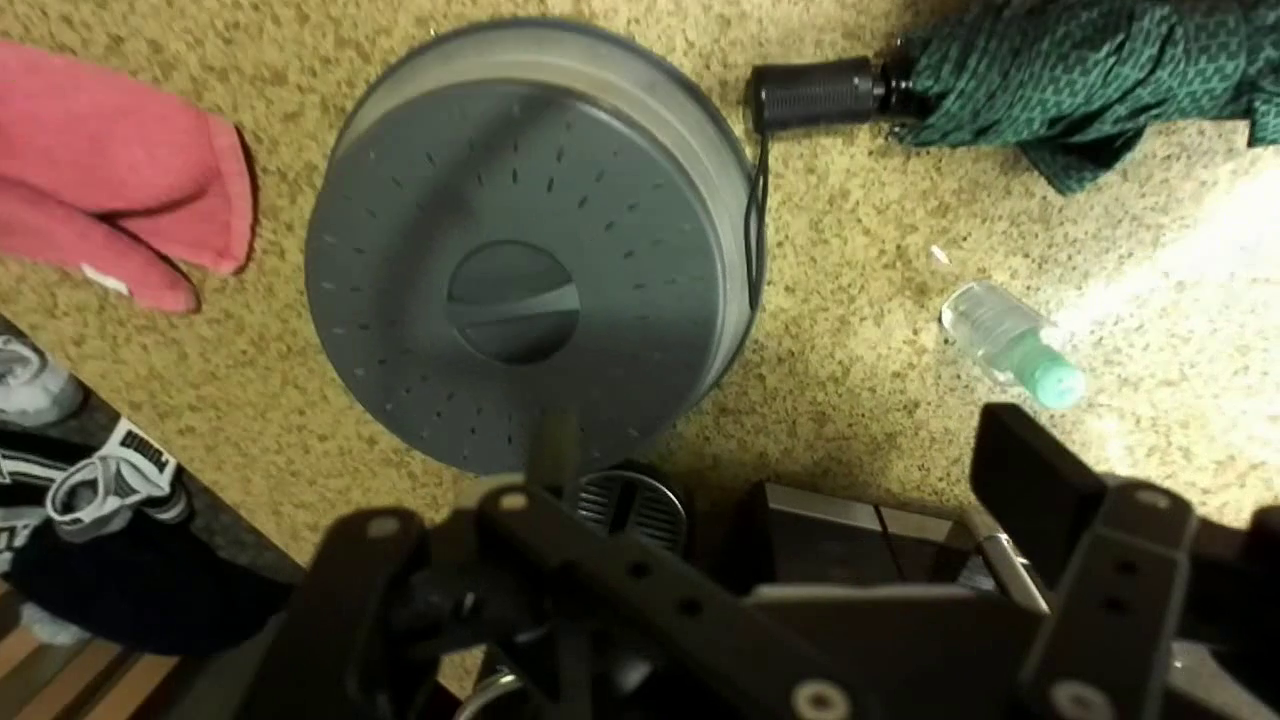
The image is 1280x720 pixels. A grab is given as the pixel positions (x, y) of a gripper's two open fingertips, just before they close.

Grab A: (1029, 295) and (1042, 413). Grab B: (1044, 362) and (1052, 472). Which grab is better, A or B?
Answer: A

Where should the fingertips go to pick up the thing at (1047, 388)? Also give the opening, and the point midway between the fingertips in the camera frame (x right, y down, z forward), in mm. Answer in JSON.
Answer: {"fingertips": [[967, 374], [1094, 339]], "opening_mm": 60, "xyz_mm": [187, -2, 357]}

